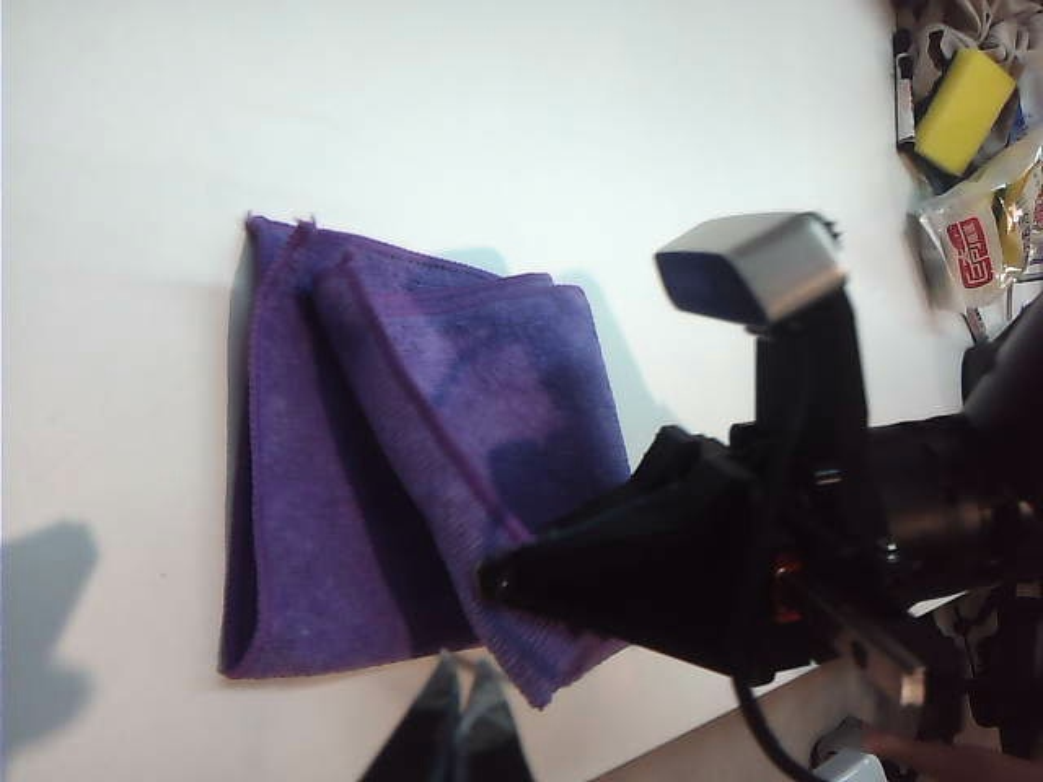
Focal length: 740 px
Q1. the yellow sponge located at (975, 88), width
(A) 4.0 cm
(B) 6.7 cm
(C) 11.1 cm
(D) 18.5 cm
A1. (B) 6.7 cm

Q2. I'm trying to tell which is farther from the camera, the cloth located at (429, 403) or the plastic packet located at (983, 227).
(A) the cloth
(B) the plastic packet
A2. (B) the plastic packet

